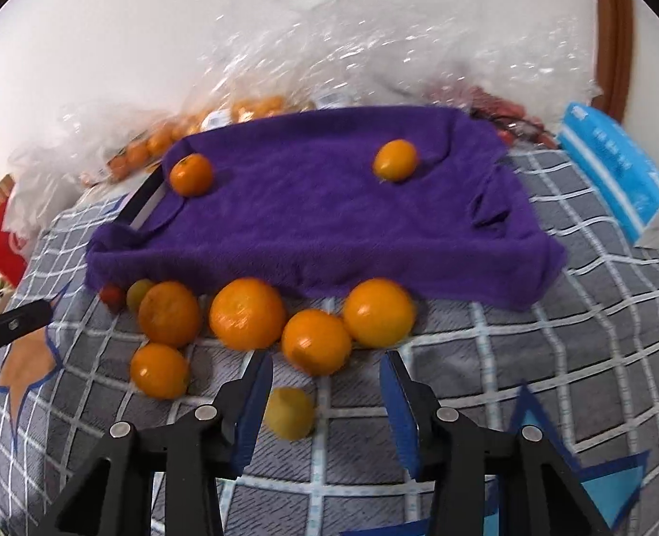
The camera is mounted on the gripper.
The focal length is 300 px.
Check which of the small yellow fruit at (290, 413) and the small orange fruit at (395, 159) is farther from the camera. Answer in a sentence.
Between the small yellow fruit at (290, 413) and the small orange fruit at (395, 159), the one lying at greater depth is the small orange fruit.
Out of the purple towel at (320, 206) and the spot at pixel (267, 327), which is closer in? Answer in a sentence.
In this photo, of the purple towel at (320, 206) and the spot at pixel (267, 327), the one closer to the camera is the spot at pixel (267, 327).
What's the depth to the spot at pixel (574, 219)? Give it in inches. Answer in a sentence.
From the viewpoint of this photo, the spot at pixel (574, 219) is 6.9 inches away.
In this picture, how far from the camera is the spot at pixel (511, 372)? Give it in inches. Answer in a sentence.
From where the picture was taken, the spot at pixel (511, 372) is about 4.7 inches away.
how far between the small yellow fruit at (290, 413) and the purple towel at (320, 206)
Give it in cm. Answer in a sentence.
The segment joining the small yellow fruit at (290, 413) and the purple towel at (320, 206) has a length of 15.3 centimeters.
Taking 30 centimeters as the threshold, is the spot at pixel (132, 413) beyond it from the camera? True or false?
False.
